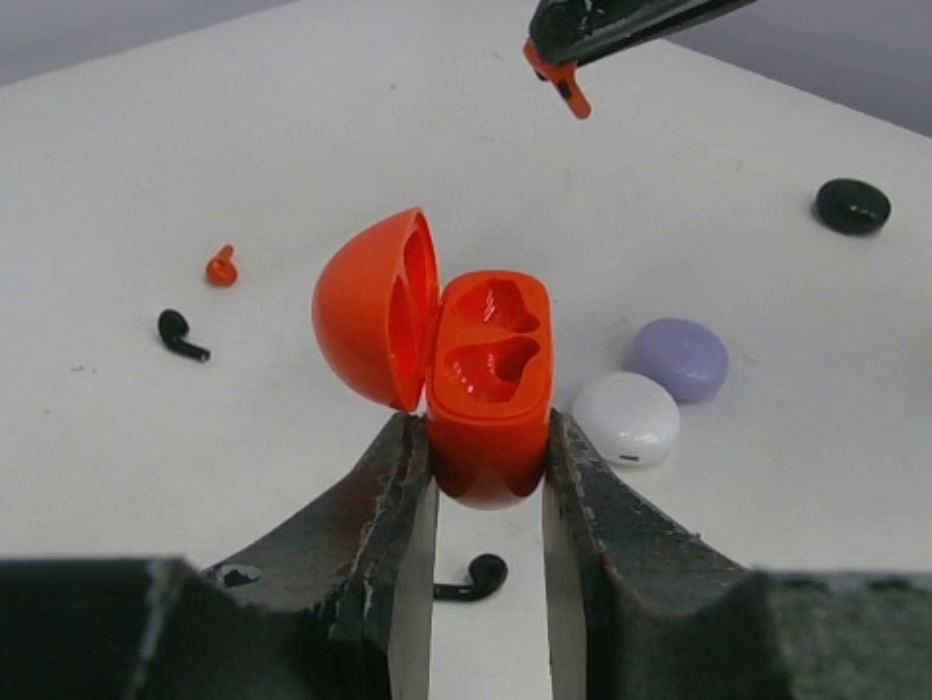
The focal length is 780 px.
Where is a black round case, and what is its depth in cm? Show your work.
Location: (850, 208)
Endpoints: (817, 196), (888, 219)
Size in the image = sqrt((888 - 817)**2 + (219 - 196)**2) = 75 px
Physical size ~ 4.8 cm
Depth = focal length * physical size / size in the image = 780 * 4.8 / 75 = 49.9 cm
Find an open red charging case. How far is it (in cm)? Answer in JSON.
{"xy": [491, 375], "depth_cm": 12.9}
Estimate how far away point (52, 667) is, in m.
0.032
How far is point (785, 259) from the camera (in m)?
0.491
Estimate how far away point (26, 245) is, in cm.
42.4
